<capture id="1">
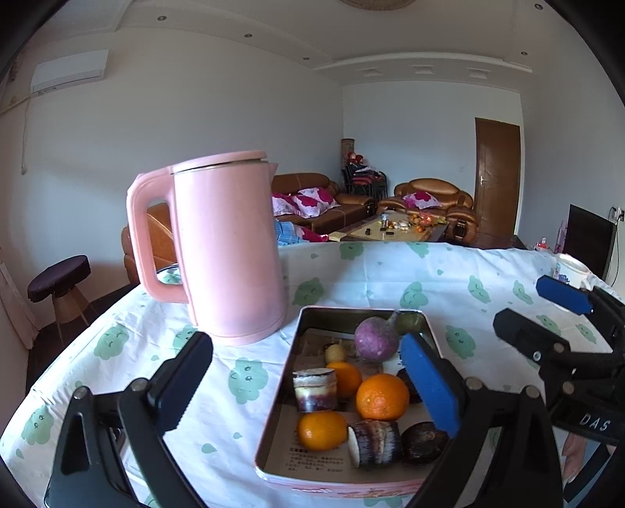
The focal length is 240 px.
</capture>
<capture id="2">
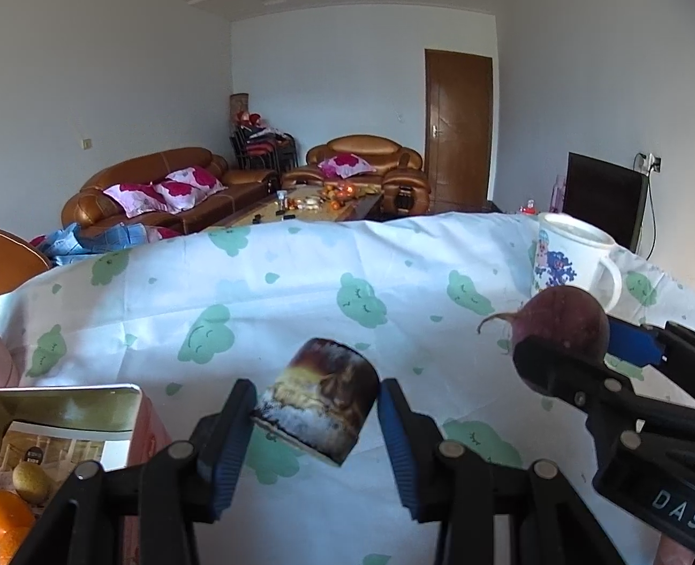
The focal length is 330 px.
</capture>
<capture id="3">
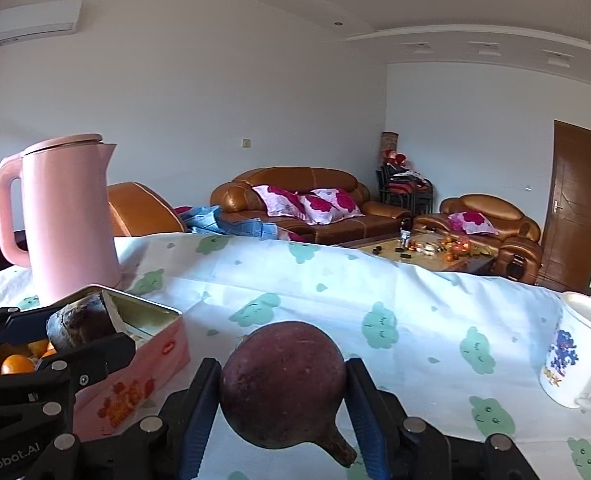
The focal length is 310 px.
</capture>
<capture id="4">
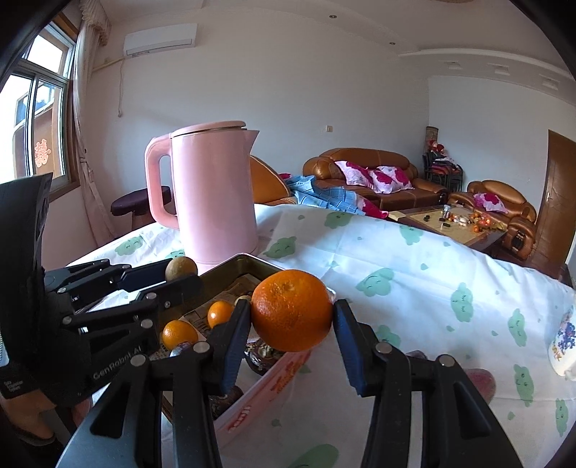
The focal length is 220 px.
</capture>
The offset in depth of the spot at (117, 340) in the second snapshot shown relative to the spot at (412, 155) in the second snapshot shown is -3.3 metres.
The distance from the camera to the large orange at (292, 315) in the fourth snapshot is 0.1 metres.
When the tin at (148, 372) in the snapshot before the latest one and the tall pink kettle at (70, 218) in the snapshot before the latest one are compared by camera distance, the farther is the tall pink kettle.
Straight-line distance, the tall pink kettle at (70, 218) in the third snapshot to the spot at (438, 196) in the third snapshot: 4.4 metres.
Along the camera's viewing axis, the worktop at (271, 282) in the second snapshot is 0.3 metres out.
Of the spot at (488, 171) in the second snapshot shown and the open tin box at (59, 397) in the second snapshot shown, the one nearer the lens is the open tin box at (59, 397) in the second snapshot shown.
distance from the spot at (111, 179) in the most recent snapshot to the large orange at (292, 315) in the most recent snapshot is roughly 2.6 metres
